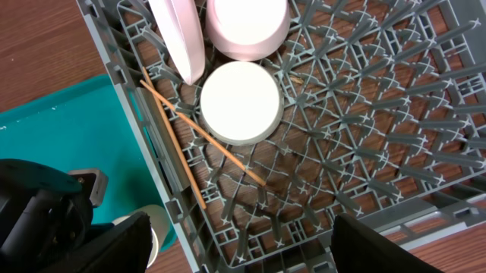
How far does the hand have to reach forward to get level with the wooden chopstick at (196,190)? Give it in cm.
roughly 23.9 cm

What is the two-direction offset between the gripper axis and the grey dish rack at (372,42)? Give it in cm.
right: 19.5 cm, up: 4.7 cm

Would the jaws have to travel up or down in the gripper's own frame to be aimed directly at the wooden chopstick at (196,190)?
down

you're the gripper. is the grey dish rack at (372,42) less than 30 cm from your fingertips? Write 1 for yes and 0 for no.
0

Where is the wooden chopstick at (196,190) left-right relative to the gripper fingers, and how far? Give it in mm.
left: 71 mm

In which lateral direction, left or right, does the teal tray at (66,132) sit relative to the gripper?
left

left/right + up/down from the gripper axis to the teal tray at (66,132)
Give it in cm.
left: 29.8 cm, down: 9.6 cm

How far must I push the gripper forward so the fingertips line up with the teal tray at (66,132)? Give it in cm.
roughly 30.4 cm

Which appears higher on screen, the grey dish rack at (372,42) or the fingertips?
the grey dish rack at (372,42)

